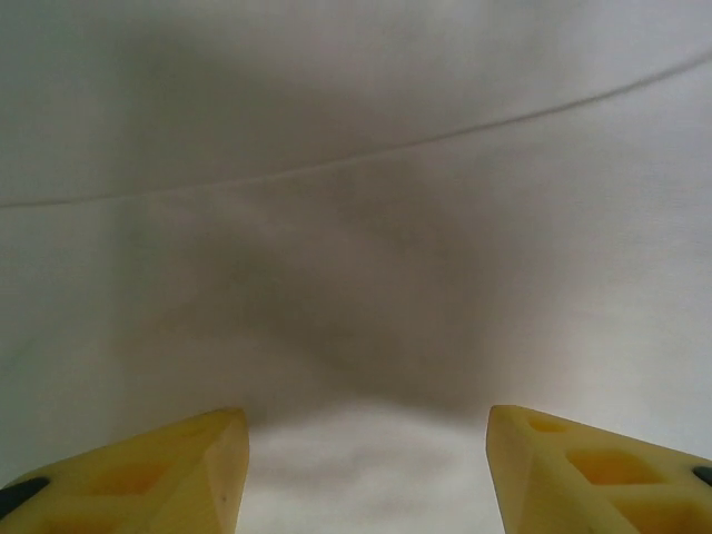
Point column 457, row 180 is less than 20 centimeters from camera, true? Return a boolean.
True
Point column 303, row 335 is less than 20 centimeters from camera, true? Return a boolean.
True
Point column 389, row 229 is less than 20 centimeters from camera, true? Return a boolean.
True
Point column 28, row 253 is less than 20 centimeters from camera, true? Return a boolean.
True
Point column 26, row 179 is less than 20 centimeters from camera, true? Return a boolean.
True
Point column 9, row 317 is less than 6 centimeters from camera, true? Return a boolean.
False
